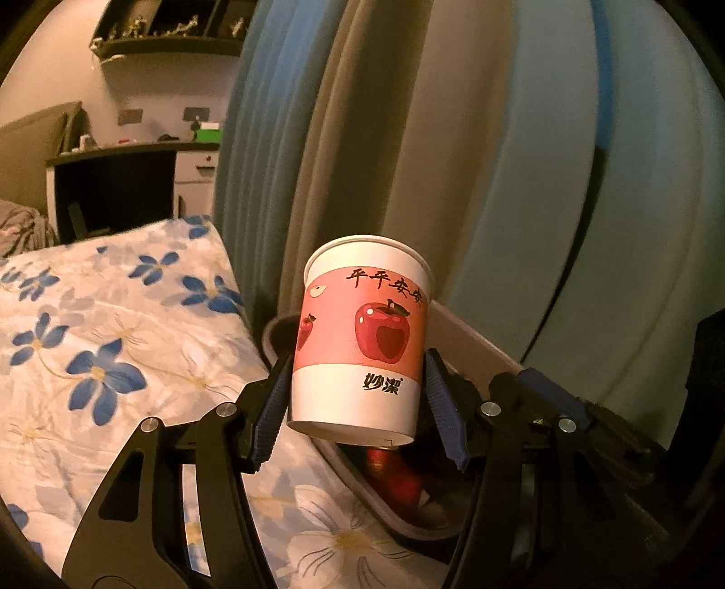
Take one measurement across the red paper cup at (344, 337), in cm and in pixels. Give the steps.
Physical size ≈ 5.0 cm
Endpoints: (298, 333), (423, 346)
Apparent size = √((423 − 298)² + (346 − 333)²) = 126 px
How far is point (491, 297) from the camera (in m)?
0.302
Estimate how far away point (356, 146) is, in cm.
34.1
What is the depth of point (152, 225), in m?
0.425
